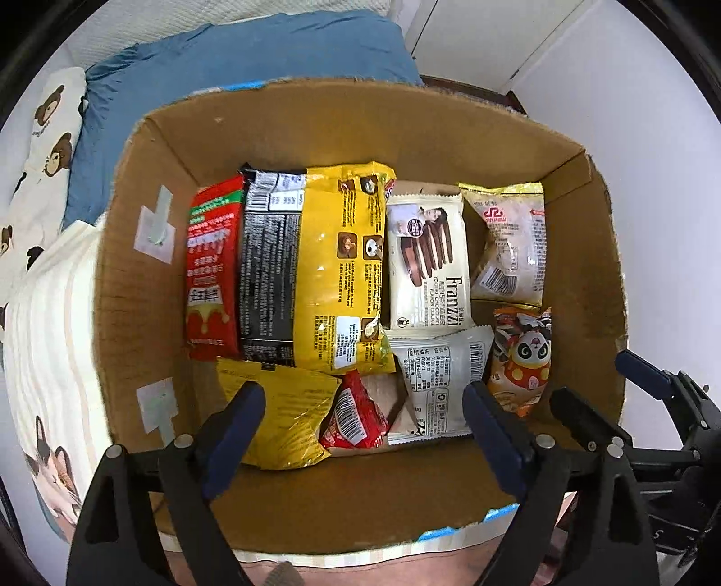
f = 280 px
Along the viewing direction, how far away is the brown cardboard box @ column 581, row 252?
Approximately 17 cm
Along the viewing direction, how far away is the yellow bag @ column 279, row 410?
Approximately 16 cm
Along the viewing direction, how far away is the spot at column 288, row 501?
Approximately 14 cm
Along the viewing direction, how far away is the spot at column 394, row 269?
Approximately 19 cm
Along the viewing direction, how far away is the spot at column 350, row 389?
Approximately 18 cm
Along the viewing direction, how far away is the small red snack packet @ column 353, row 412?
Approximately 17 cm
